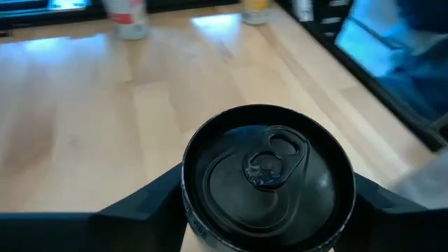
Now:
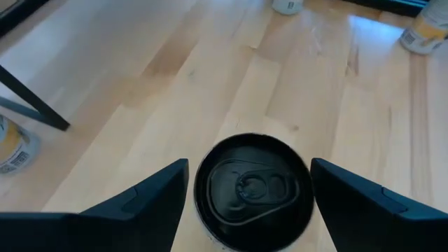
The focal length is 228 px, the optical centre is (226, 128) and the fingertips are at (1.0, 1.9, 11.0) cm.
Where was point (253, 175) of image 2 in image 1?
[254, 154]
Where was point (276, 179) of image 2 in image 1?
[276, 141]
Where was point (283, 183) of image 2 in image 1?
[284, 139]
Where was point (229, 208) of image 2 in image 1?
[267, 212]
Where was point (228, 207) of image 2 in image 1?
[264, 211]
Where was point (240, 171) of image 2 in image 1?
[235, 165]
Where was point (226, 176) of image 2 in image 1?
[225, 180]
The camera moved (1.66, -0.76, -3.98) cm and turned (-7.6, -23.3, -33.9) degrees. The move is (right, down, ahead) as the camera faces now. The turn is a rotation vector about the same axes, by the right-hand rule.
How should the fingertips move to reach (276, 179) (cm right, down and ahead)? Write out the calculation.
In image 1: (276, 141)
Lens distortion: small
Corrected for the turn = (276, 141) rotated by (7.6, 23.3, 33.9) degrees = (372, 172)
Shift in x = 372 - 276 = 96 px
Pixels from centre = 372 - 226 = 146 px
Depth = (focal length * move right - pixels from centre * move ahead) / shift = (228 * 1.66 - 146 * (-3.98)) / 96 = (378.48 - (-581.08)) / 96 = 959.56 / 96 = 10.0 cm
Right of the camera = (x - centre x) * depth / focal length = (276 - 226) * 10.0 / 228 = 2.2 cm
Down from the camera = (y - centre y) * depth / focal length = (179 - 128) * 10.0 / 228 = 2.2 cm
From the fingertips = (right, down, depth) - fingertips = (2.2, 2.2, 10.0) - (1.0, 1.9, 11.0) = (1.2, 0.3, -1.0) cm
Would the fingertips close on that exact spot? yes
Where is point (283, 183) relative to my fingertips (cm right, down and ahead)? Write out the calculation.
In image 1: (284, 139)
Lens distortion: small
Corrected for the turn = (284, 139) rotated by (7.6, 23.3, 33.9) degrees = (383, 176)
Shift in x = 383 - 283 = 100 px
Pixels from centre = 383 - 226 = 157 px
Depth = (focal length * move right - pixels from centre * move ahead) / shift = (228 * 1.66 - 157 * (-3.98)) / 100 = (378.48 - (-624.86)) / 100 = 1003.34 / 100 = 10.0 cm
Right of the camera = (x - centre x) * depth / focal length = (283 - 226) * 10.0 / 228 = 2.5 cm
Down from the camera = (y - centre y) * depth / focal length = (183 - 128) * 10.0 / 228 = 2.4 cm
From the fingertips = (right, down, depth) - fingertips = (2.5, 2.4, 10.0) - (1.0, 1.9, 11.0) = (1.5, 0.5, -1.0) cm
Would the fingertips close on that exact spot? yes
